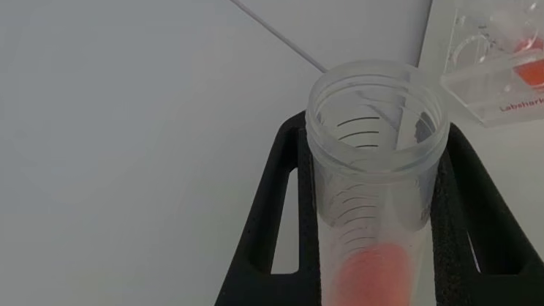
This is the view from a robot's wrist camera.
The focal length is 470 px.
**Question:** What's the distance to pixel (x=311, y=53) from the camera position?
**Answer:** The depth is 16.9 inches.

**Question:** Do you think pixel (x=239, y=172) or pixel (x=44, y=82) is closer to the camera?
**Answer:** Pixel (x=44, y=82), by the look of it.

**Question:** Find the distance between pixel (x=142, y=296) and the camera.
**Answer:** Estimated at 12.5 inches.

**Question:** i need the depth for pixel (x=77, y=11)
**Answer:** Maybe 12.3 inches.

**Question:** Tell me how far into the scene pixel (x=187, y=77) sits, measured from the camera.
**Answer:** 13.9 inches from the camera.

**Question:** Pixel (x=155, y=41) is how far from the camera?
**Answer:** Roughly 13.4 inches from the viewpoint.

